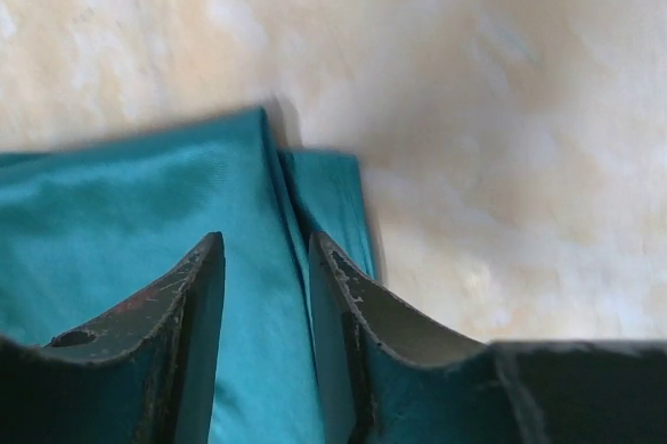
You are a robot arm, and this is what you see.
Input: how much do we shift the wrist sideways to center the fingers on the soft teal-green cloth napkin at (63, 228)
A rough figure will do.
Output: Left by 0.10 metres.
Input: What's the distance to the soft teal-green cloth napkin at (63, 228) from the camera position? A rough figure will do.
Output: 0.24 metres.
